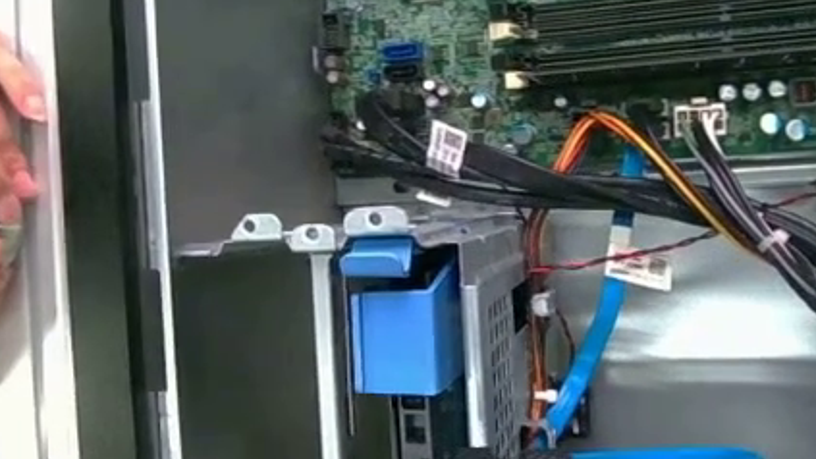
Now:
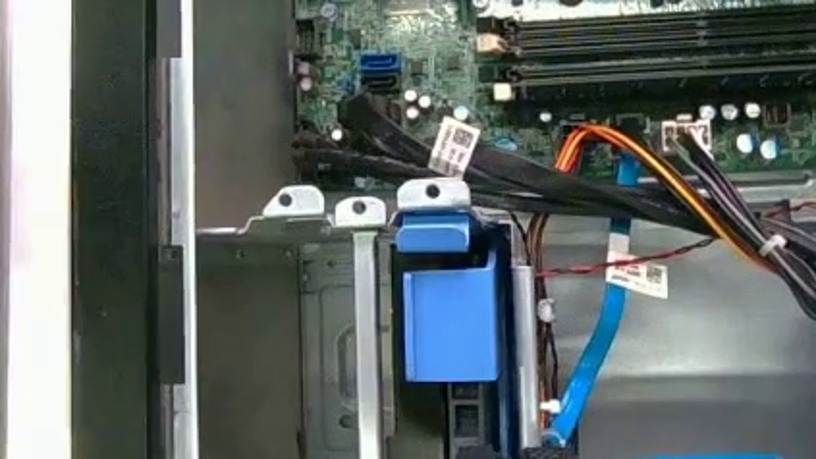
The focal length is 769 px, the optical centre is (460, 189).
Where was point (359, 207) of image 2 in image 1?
[313, 233]
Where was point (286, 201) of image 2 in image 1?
[250, 227]
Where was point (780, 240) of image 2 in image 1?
[781, 235]
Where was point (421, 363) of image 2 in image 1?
[370, 377]
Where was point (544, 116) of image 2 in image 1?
[559, 102]
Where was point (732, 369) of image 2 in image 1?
[761, 351]
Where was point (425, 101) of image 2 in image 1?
[443, 90]
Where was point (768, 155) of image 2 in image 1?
[795, 135]
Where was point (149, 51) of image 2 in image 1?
[120, 97]
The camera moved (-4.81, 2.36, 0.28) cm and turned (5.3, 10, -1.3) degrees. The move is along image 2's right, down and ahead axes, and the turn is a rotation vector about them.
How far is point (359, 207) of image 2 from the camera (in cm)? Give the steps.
Same point in image 1: (313, 233)
Lens distortion: small
With the camera's turn undone = (313, 233) rotated by (-5.3, -10, 1.3) degrees = (163, 304)
Shift in x = 163 - 359 = -196 px
Pixels from centre = 163 - 460 = -297 px
Depth = (focal length * move right - pixels from centre * move ahead) / shift = (769 * (-4.81) - (-297) * 0.28) / (-196) = (-3698.89 - (-83.16)) / (-196) = -3615.73 / (-196) = 18.4 cm
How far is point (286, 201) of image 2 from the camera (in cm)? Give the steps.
Same point in image 1: (250, 227)
Lens distortion: small
With the camera's turn undone = (250, 227) rotated by (-5.3, -10, 1.3) degrees = (92, 297)
Shift in x = 92 - 286 = -194 px
Pixels from centre = 92 - 460 = -368 px
Depth = (focal length * move right - pixels from centre * move ahead) / shift = (769 * (-4.81) - (-368) * 0.28) / (-194) = (-3698.89 - (-103.04)) / (-194) = -3595.85 / (-194) = 18.5 cm
